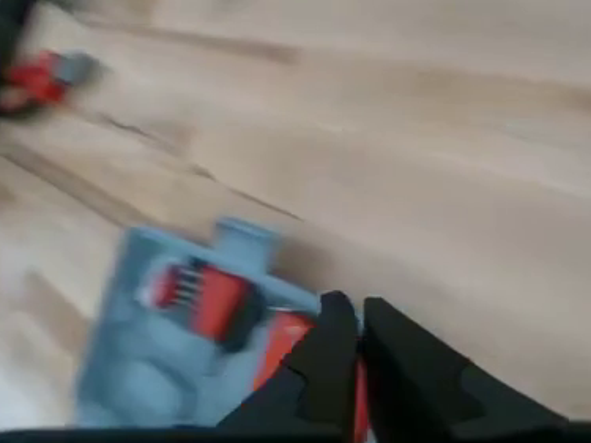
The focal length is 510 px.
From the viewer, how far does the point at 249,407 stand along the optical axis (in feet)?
0.20

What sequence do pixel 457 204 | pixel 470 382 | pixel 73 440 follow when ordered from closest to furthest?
pixel 73 440, pixel 470 382, pixel 457 204

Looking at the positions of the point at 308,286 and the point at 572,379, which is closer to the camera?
the point at 572,379

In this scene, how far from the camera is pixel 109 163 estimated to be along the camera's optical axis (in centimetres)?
40.2

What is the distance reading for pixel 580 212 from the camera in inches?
7.57

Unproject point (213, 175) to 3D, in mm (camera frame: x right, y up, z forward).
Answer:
(-51, 29, 326)

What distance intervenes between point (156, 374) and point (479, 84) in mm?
232

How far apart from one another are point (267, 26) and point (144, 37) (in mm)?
135

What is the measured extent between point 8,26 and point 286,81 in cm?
41.1

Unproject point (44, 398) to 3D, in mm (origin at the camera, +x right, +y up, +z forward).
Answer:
(-187, -132, 384)

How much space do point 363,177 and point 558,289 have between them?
106 mm

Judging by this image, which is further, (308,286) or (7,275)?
(7,275)

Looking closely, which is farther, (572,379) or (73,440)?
(572,379)

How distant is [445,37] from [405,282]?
0.12 metres

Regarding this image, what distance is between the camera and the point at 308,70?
297mm

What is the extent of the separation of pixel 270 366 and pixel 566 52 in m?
0.19

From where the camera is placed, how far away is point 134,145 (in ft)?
1.27

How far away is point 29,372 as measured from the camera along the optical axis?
404 mm

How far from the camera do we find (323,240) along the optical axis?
0.26 metres

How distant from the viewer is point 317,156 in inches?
10.96

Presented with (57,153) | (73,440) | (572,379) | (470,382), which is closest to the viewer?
(73,440)

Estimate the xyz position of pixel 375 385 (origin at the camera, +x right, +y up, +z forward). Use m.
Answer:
(0.014, -0.028, 0.088)

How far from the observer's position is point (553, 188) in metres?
0.20
